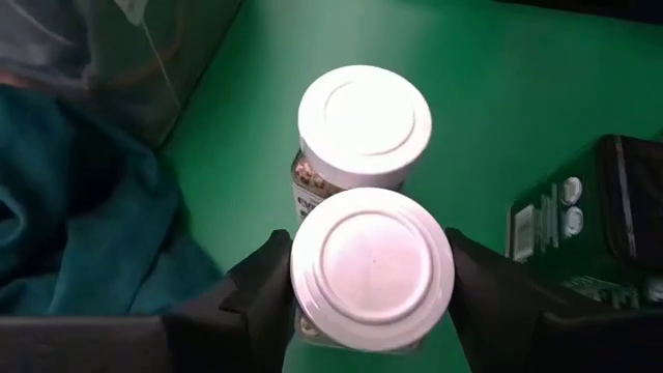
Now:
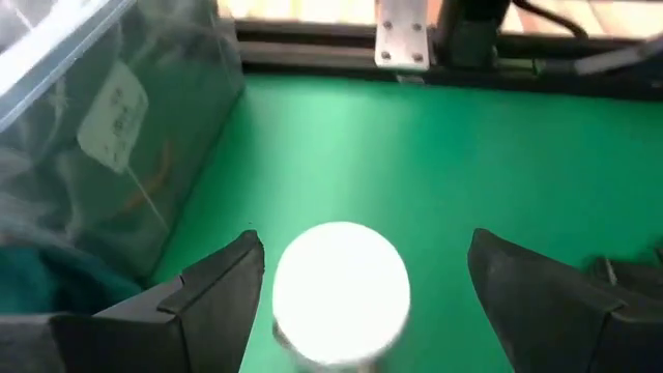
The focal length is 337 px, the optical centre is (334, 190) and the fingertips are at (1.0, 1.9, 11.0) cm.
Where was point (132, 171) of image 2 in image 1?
[147, 29]
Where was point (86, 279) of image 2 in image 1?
[100, 137]
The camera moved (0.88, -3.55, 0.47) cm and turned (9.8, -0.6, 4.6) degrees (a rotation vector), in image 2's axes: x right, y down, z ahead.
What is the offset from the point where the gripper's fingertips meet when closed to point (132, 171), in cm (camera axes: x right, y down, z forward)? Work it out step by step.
In image 1: (147, 29)
Lens distortion: small
Corrected for the turn = (147, 29) rotated by (-9.8, 0.6, -4.6) degrees = (153, 110)
Parallax in y = 110 - 171 = -61 px
Pixels from centre = 110 - 190 = -80 px
Depth = (focal length × move down - pixels from centre × move ahead) / parallax = (337 × (-3.55) - (-80) × 0.47) / (-61) = (-1196.35 - (-37.6)) / (-61) = -1158.75 / (-61) = 19.0 cm
Right of the camera ≈ -11.6 cm
Down from the camera ≈ -1.1 cm
Offset = (right, down, depth) - fingertips = (-11.6, -1.1, 19.0) - (1.0, 1.9, 11.0) = (-12.6, -3.0, 8.0) cm
Between the fingers? no
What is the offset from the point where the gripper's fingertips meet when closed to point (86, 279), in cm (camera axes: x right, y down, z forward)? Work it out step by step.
In image 1: (100, 137)
Lens distortion: small
Corrected for the turn = (100, 137) rotated by (-9.8, 0.6, -4.6) degrees = (106, 214)
Parallax in y = 214 - 279 = -65 px
Pixels from centre = 214 - 190 = 24 px
Depth = (focal length × move down - pixels from centre × move ahead) / parallax = (337 × (-3.55) - 24 × 0.47) / (-65) = (-1196.35 - 11.28) / (-65) = -1207.63 / (-65) = 18.6 cm
Right of the camera ≈ -13.9 cm
Down from the camera ≈ 5.0 cm
Offset = (right, down, depth) - fingertips = (-13.9, 5.0, 18.6) - (1.0, 1.9, 11.0) = (-14.9, 3.1, 7.6) cm
Between the fingers? no
